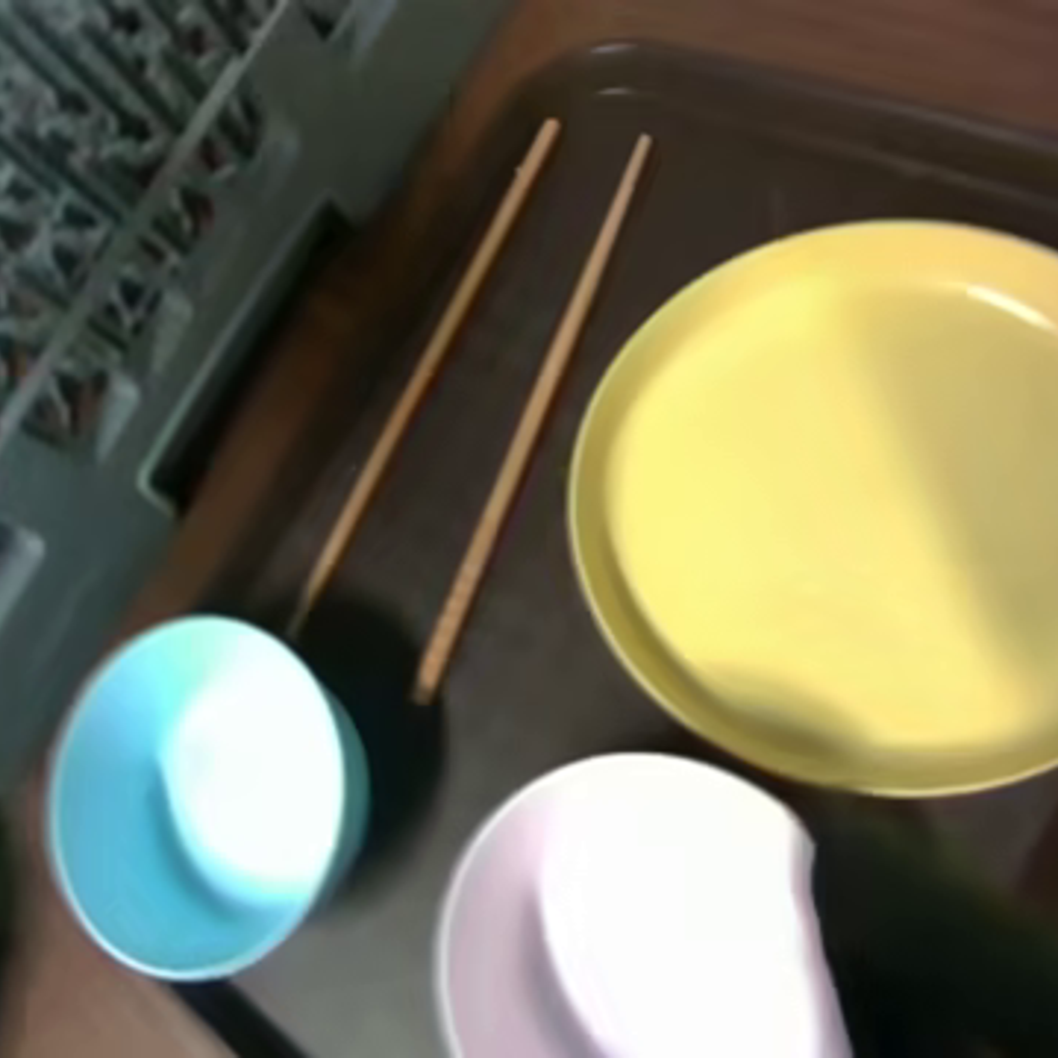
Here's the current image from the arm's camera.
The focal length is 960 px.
For the slowest grab of the light-blue bowl located at (210, 774), should the gripper parked at the left or right edge of the picture be used?
Answer:
Right
Suppose the left side of the image were blacked out. Would the part of the black tray located at (786, 157) be hidden?
Answer:
No
Which half of the frame is the better place to drop a tool that must not touch the light-blue bowl located at (210, 774), left or right?
Answer:
Right
